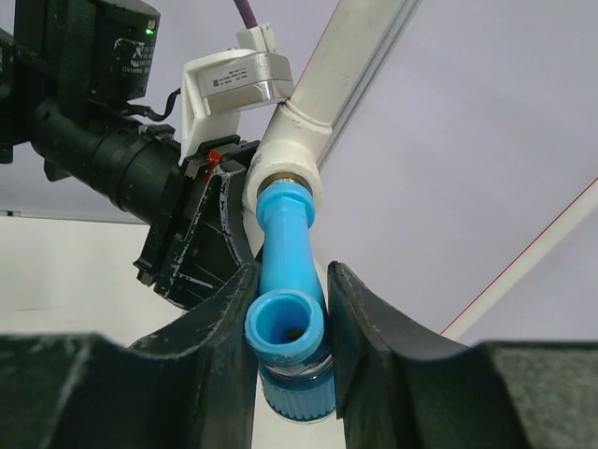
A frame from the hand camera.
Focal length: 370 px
| z offset the point at column 339, row 82 from the faucet at column 285, row 233 | 47 mm. |
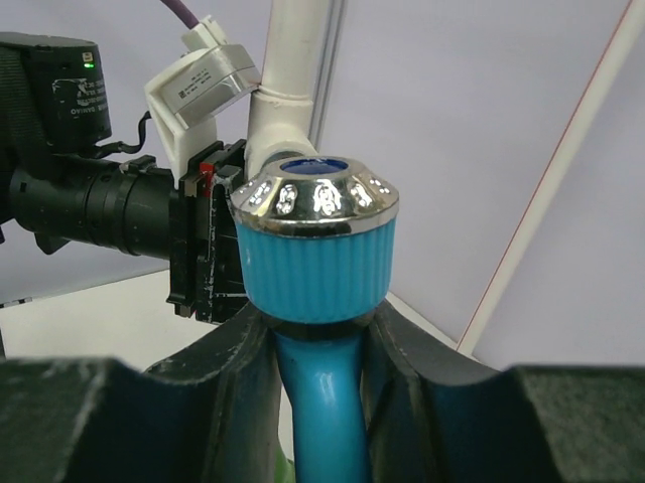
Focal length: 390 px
| z offset the point at column 274, row 444 from the blue faucet at column 314, row 252 | 30 mm. |
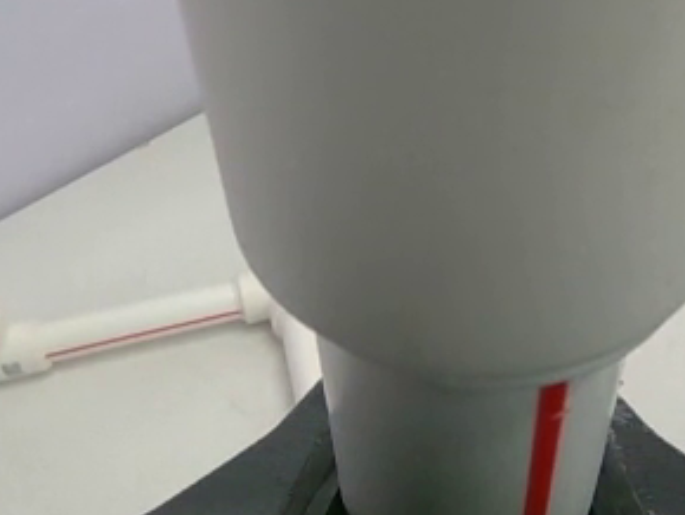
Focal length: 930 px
| z offset the point at column 121, row 128 from the table at column 121, row 435 | 172 mm. |
